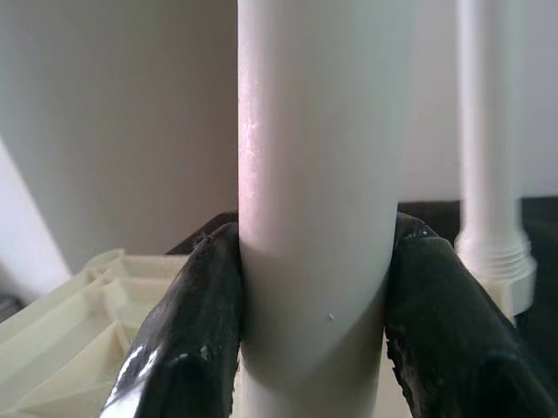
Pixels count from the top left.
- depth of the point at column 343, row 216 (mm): 65
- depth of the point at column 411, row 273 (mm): 68
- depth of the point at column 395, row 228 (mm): 79
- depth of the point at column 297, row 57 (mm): 61
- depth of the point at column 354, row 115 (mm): 63
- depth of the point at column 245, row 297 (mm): 77
